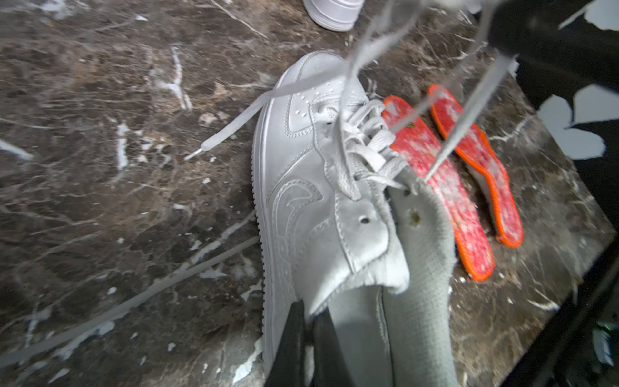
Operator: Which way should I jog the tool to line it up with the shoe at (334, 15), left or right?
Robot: right
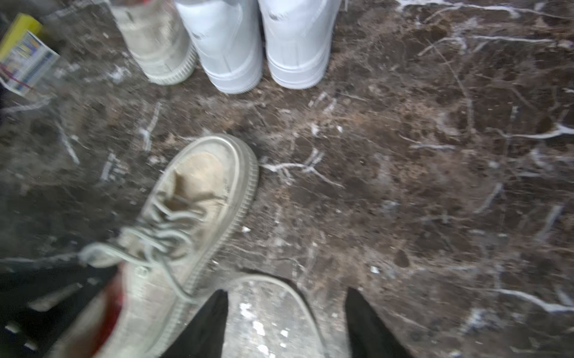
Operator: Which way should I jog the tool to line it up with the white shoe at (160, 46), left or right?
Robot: left
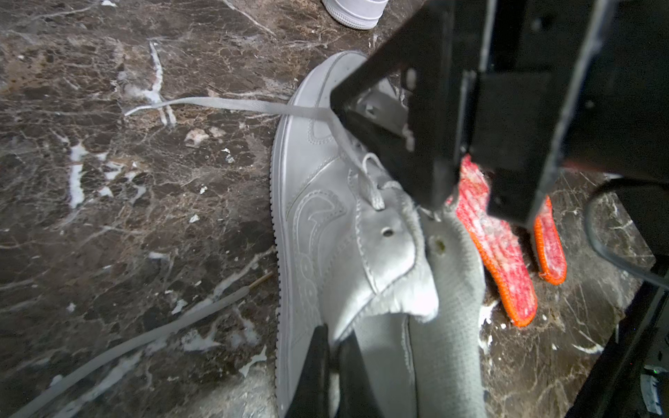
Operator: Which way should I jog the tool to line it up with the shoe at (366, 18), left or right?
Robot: right
